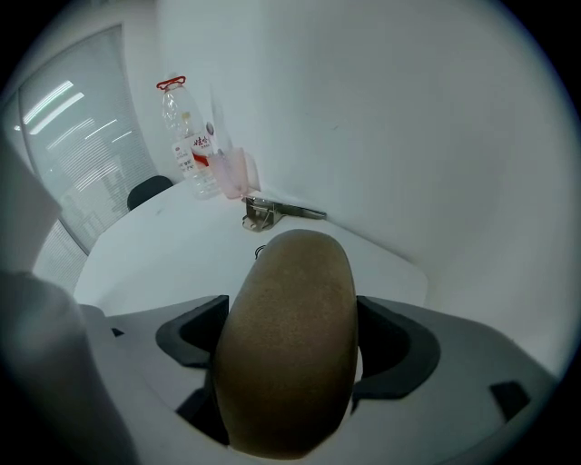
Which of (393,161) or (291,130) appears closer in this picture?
(393,161)

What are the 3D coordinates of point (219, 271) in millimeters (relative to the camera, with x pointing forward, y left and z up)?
(172, 98, -55)

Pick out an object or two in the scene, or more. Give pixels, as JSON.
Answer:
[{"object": "glasses case", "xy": [289, 346]}, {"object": "wall", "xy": [408, 137]}]

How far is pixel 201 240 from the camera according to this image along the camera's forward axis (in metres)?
0.22

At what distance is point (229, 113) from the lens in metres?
0.23

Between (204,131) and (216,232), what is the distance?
0.23m

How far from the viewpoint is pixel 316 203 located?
0.709 ft

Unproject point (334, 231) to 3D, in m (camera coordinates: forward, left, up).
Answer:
(0.202, -0.067, -0.001)

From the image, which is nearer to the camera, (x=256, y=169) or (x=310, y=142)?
(x=310, y=142)

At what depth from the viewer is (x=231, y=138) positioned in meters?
0.26

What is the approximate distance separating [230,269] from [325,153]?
19.9cm

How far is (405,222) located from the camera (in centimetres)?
13.5

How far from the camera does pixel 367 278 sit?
14.3cm

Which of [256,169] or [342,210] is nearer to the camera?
[342,210]

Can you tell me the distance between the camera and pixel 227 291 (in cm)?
15.0

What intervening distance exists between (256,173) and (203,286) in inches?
9.34

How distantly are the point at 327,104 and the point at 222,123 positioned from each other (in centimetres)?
25.5

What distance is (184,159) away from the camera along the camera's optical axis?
0.24 metres
